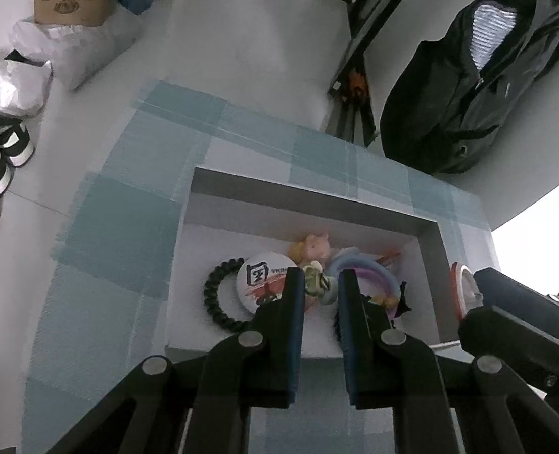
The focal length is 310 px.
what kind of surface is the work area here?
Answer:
It's a table covered with a checked cloth.
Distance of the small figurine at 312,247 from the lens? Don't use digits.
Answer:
Twenty-two centimetres
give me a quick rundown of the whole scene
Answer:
An open white box holding a few small trinkets, including a round badge and a beaded band, sits on a blue-and-white checked cloth. Dark gripper fingers reach over it from the bottom of the view. A black bag and some plastic-wrapped items are in the background.
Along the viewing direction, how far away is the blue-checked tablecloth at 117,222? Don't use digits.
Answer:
Nineteen centimetres
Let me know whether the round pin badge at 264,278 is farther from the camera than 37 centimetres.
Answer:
No
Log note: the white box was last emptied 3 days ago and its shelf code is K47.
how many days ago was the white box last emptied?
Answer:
It was last emptied 3 days ago.
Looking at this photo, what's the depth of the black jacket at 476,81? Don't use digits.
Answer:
Thirty-nine centimetres
